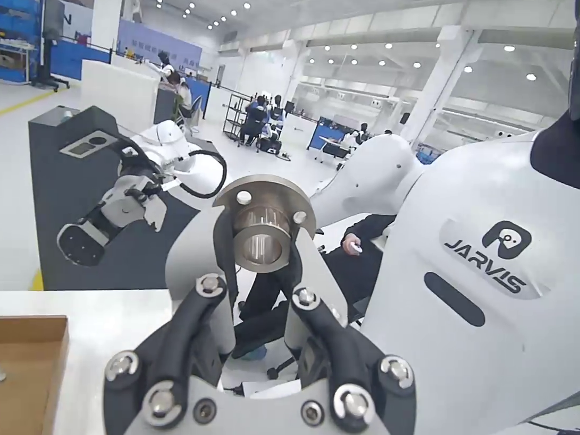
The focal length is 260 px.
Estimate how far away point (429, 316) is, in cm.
28.9
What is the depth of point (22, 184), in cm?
207.7
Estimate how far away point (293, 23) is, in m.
6.393
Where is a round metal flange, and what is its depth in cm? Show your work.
Position in the image: (258, 197)
Endpoints: (251, 175), (285, 266)
Size in pixels = √((285 - 251)² + (266 - 175)²) = 97 px
Physical size ≈ 5.2 cm
Distance = focal length · physical size / size in pixels = 260 · 5.2 / 97 = 13.9 cm
